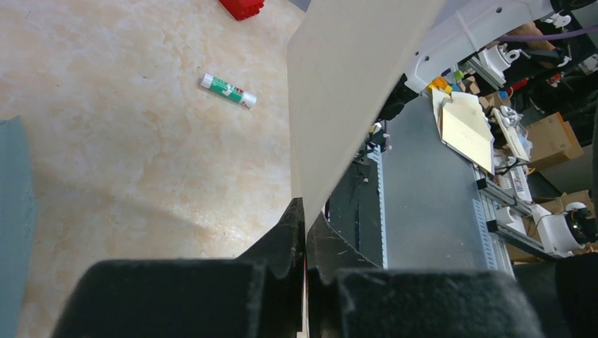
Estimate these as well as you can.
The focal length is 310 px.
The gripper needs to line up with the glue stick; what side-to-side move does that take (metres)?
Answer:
Left: 0.125 m.
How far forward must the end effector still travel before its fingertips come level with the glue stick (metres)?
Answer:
0.292 m.
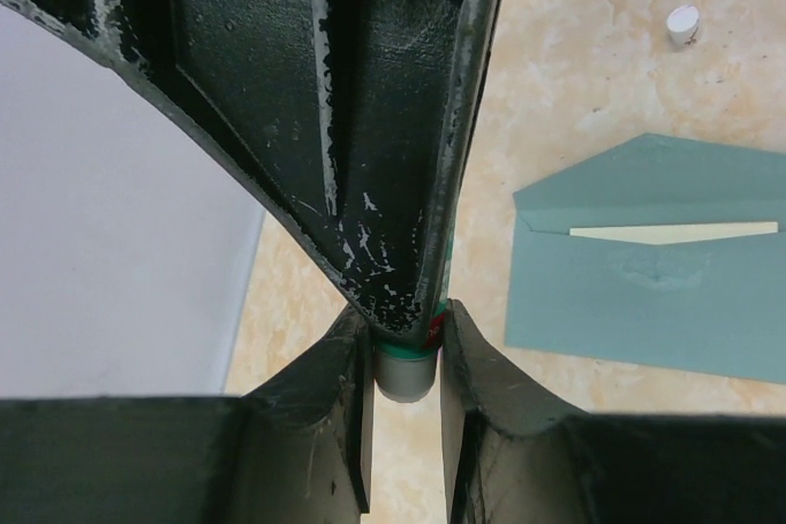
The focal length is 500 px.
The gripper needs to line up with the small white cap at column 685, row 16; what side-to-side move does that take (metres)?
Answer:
Right: 0.191 m.
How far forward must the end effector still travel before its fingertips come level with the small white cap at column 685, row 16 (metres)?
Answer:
0.260 m.
